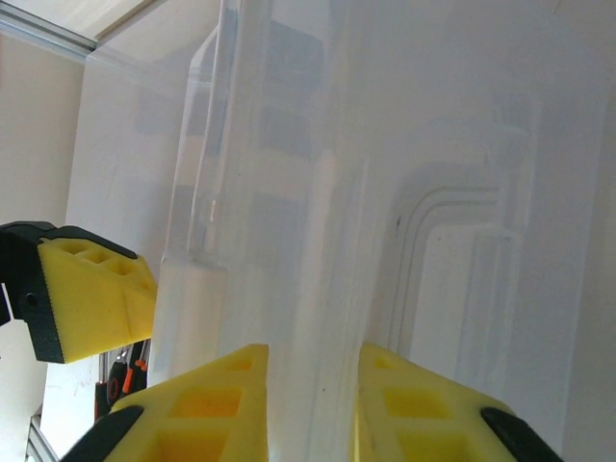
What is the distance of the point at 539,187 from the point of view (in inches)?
7.52

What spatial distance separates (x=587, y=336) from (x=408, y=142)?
0.13 m

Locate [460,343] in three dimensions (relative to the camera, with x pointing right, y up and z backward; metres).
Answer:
(0.084, -0.061, -0.206)

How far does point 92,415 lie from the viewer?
54.5 centimetres

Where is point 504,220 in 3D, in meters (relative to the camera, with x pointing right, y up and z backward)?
(0.105, 0.005, -0.199)

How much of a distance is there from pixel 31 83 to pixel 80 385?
547 mm

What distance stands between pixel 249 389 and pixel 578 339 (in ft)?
0.58

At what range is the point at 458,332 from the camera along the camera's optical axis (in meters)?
0.21

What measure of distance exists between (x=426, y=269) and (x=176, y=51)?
0.43 m

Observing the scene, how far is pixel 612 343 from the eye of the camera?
169mm

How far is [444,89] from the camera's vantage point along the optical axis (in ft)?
0.74

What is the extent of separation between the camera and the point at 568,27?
193 mm

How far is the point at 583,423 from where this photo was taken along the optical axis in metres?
0.17

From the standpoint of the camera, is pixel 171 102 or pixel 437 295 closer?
pixel 437 295

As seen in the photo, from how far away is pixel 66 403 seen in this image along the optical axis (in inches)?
24.35

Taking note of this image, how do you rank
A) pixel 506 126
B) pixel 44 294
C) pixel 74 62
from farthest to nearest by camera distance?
pixel 74 62 > pixel 506 126 > pixel 44 294

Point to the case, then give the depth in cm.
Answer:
[434,193], 21.9 cm

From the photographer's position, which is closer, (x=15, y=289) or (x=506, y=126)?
(x=15, y=289)
